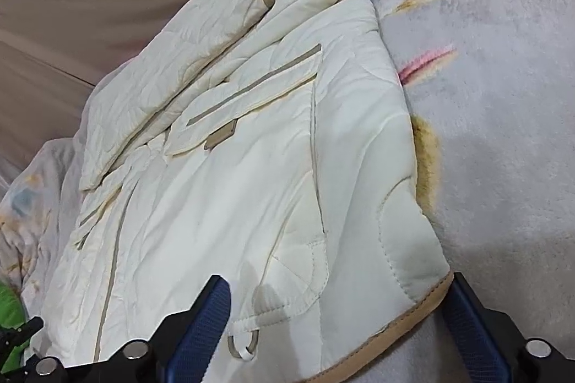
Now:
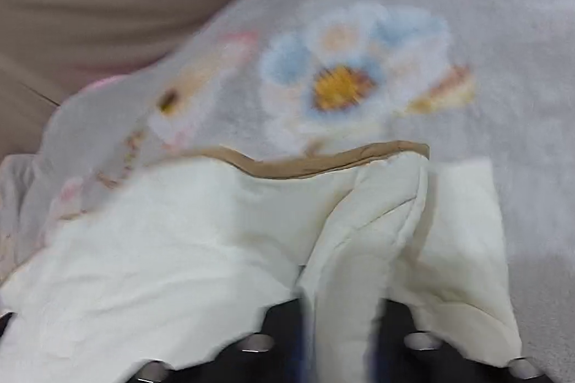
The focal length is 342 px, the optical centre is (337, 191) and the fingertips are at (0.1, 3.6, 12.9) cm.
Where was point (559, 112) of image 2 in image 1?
out of view
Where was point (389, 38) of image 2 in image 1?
out of view
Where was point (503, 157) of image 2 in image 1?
[469, 21]
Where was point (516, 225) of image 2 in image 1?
[482, 60]
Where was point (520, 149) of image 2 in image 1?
[483, 15]
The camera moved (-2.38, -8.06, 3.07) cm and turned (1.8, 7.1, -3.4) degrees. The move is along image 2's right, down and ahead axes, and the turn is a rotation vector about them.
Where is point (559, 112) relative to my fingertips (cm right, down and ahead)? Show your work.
Match in image 1: out of view, so can't triangulate
Depth by eye ≈ 16.9 cm
Right of the camera ≈ 13.3 cm
Down from the camera ≈ -4.7 cm
From the fingertips = (right, down, depth) − fingertips = (13.3, -4.7, 16.9) − (0.1, 3.6, 12.9) = (13.2, -8.3, 4.0) cm
Would the fingertips close on that exact spot? no
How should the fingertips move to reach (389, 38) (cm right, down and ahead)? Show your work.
Match in image 1: out of view, so can't triangulate
Depth by eye ≈ 25.9 cm
Right of the camera ≈ 4.3 cm
Down from the camera ≈ -12.5 cm
From the fingertips = (right, down, depth) − fingertips = (4.3, -12.5, 25.9) − (0.1, 3.6, 12.9) = (4.2, -16.1, 13.0) cm
Would the fingertips close on that exact spot? no
